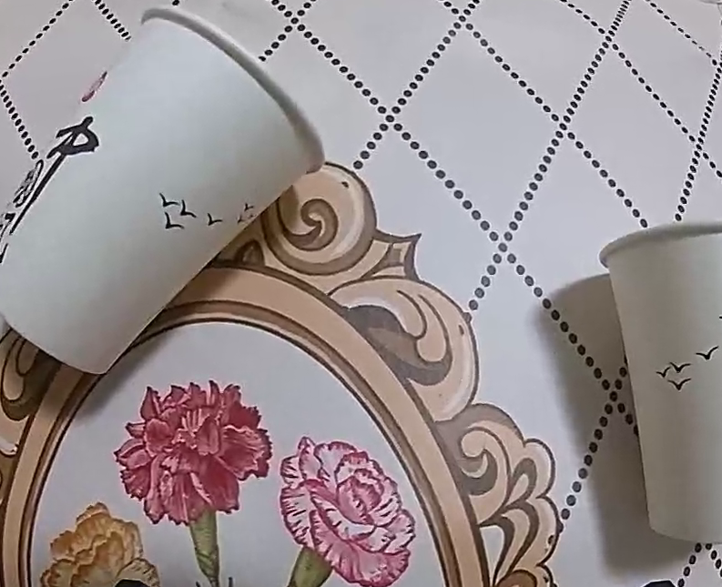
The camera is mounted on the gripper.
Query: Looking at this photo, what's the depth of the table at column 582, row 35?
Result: 224 mm
